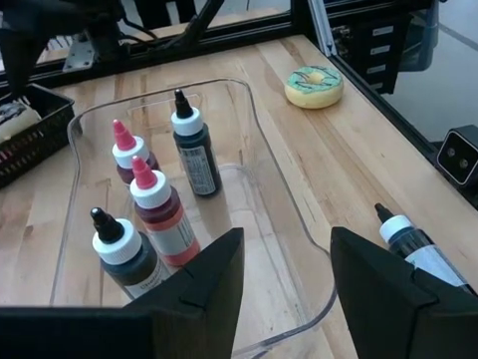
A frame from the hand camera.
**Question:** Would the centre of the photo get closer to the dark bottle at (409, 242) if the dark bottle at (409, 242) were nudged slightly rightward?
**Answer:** no

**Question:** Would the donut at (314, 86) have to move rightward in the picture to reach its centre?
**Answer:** no

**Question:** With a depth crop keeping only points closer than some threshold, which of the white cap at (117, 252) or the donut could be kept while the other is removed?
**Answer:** the white cap

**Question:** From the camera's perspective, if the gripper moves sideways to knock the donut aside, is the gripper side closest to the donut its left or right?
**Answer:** right

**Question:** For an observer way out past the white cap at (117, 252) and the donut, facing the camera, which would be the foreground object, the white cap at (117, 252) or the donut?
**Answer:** the donut

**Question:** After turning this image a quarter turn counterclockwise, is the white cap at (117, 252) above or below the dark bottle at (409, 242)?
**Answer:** below

